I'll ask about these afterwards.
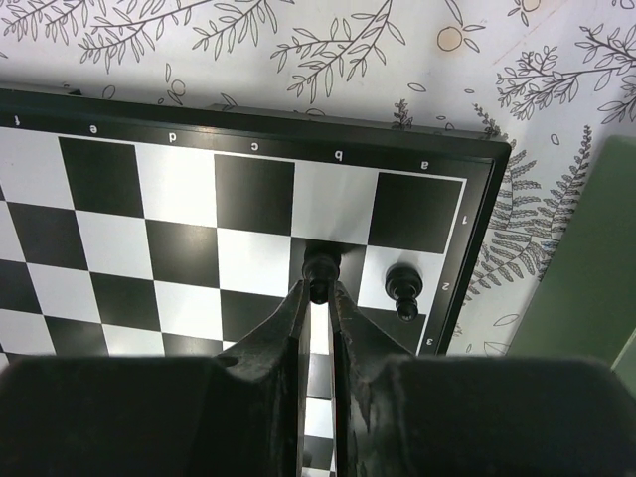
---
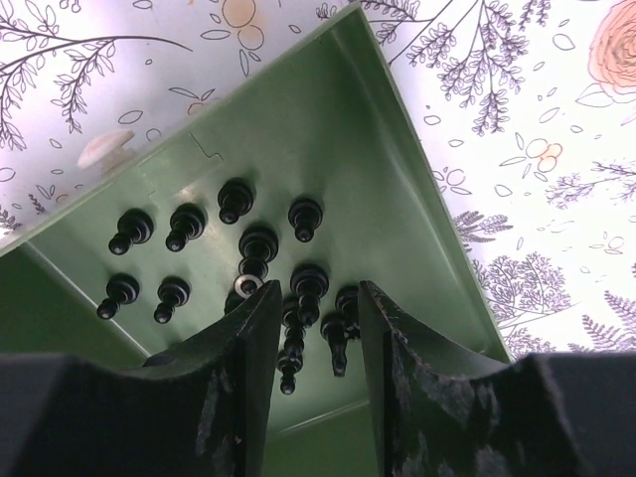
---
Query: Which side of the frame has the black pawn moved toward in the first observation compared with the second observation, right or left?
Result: Right.
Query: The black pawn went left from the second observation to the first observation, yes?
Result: No.
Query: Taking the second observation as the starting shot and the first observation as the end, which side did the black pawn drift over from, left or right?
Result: Left.
